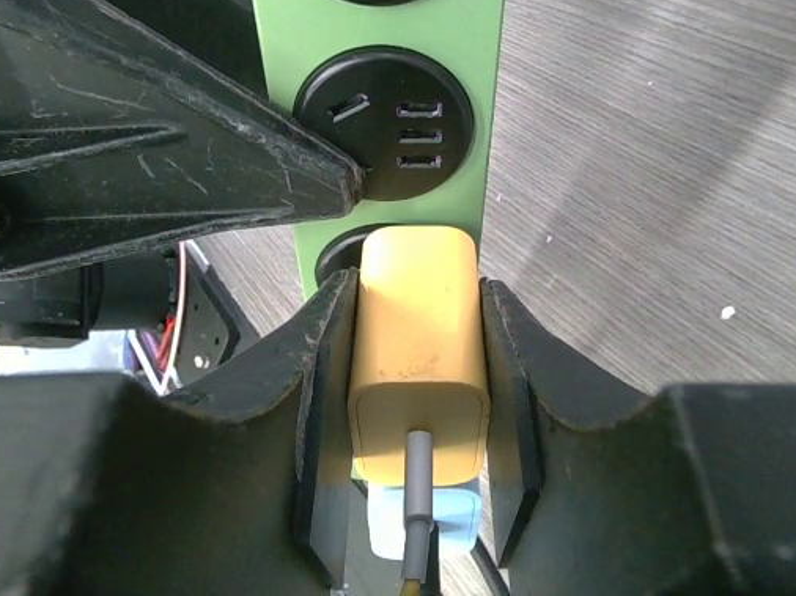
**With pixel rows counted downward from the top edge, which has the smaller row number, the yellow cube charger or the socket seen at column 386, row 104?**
the socket

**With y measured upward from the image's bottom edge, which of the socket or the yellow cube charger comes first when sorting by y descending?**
the socket

